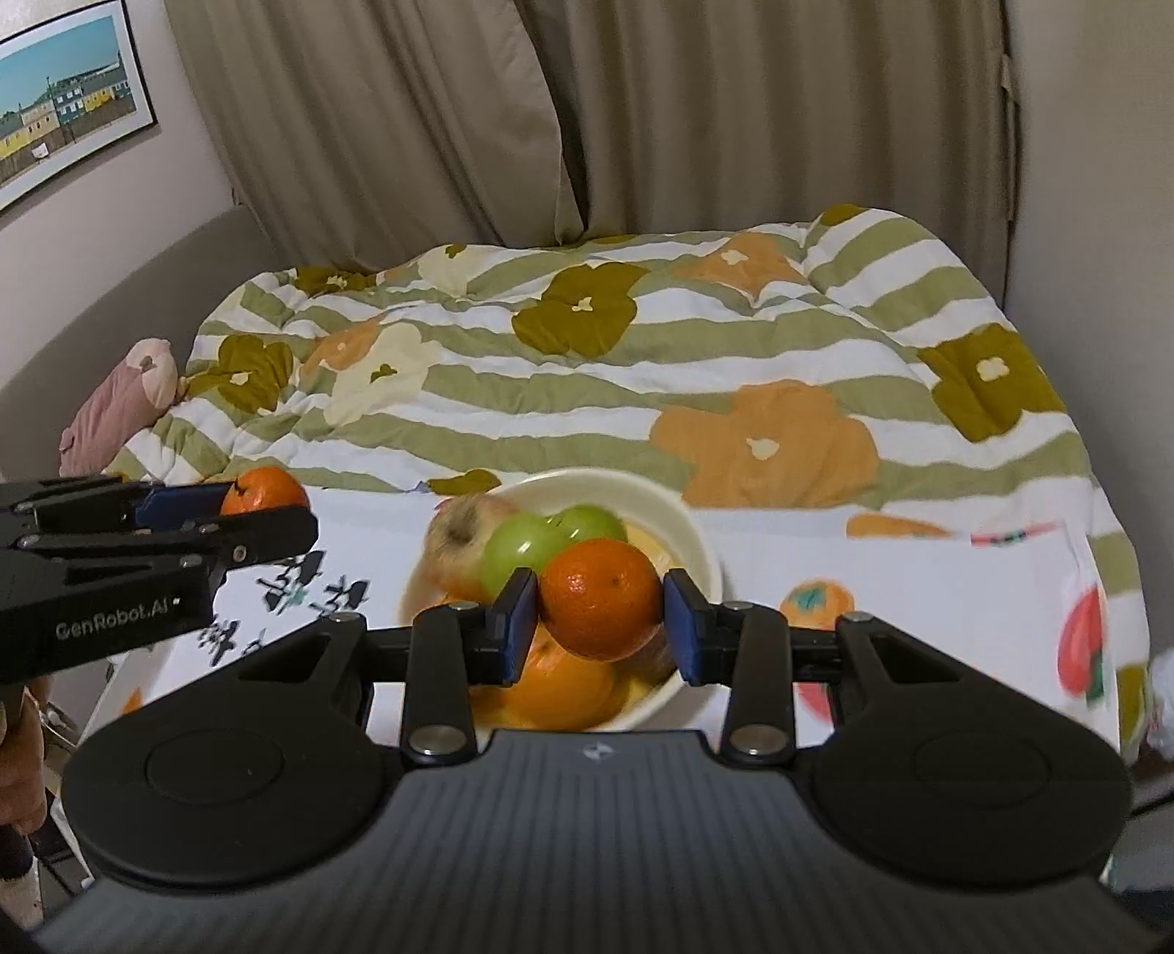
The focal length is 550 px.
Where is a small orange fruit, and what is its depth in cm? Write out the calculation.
Pixel: (601, 604)
Opposite edges: (600, 538), (600, 660)
Size in the image = 660 - 538 = 122 px
Real size ~ 3.1 cm
Distance = focal length * real size / size in the image = 550 * 3.1 / 122 = 14.0 cm
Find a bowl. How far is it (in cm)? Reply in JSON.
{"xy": [633, 498], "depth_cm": 36.6}
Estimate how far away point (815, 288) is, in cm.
94.2
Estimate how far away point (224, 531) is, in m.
0.14
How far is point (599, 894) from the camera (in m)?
0.04
